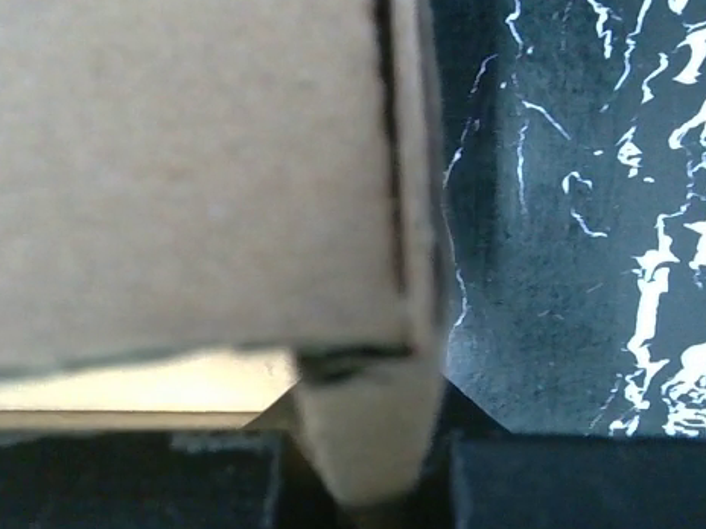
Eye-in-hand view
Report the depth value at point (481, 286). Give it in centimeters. I'd say 18.4 centimeters.
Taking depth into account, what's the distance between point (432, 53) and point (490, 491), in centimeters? Close to 15.0 centimeters.
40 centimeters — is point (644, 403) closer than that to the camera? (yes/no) Yes
